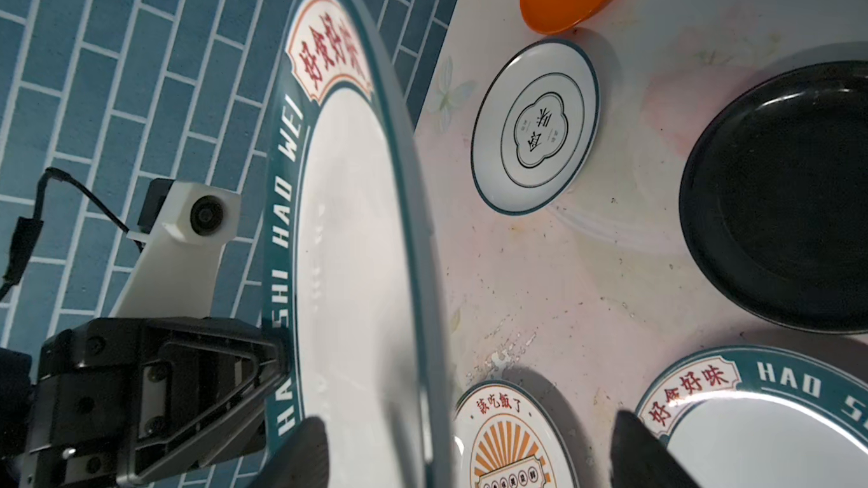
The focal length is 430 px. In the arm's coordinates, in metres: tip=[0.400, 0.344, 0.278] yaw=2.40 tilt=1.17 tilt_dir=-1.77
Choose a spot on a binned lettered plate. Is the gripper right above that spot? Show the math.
Binned lettered plate: pixel (826, 473)
Going straight down, the gripper lands at: (805, 414)
Error right in the picture ≈ 0.001 m
Error up in the picture ≈ -0.026 m
Picture right, in the arm's axes = (cos(yaw), sin(yaw)) = (cos(2.40), sin(2.40)) = (-0.737, 0.675)
Picture up, in the arm's axes = (-sin(yaw), cos(yaw)) = (-0.675, -0.737)
Move = error right × picture right + error up × picture up = 0.001 × (-0.737, 0.675) + (-0.026) × (-0.675, -0.737) = (0.017, 0.020) m
New position = tip + move = (0.400, 0.344) + (0.017, 0.020) = (0.417, 0.364) m
Distance to move = √(0.017² + 0.020²) = 0.026 m
Lined up (within 0.02 m)? 0.026 ≥ 0.02, so no
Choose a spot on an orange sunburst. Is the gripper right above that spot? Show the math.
Orange sunburst: pixel (509, 470)
Going straight down, the gripper lands at: (805, 414)
Error right in the picture ≈ -0.248 m
Error up in the picture ≈ -0.046 m
Picture right, in the arm's axes = (cos(yaw), sin(yaw)) = (cos(2.40), sin(2.40)) = (-0.737, 0.675)
Picture up, in the arm's axes = (-sin(yaw), cos(yaw)) = (-0.675, -0.737)
Move = error right × picture right + error up × picture up = -0.248 × (-0.737, 0.675) + (-0.046) × (-0.675, -0.737) = (0.214, -0.133) m
New position = tip + move = (0.400, 0.344) + (0.214, -0.133) = (0.614, 0.211) m
Distance to move = √(0.214² + (-0.133)²) = 0.252 m
Lined up (within 0.02 m)? 0.252 ≥ 0.02, so no
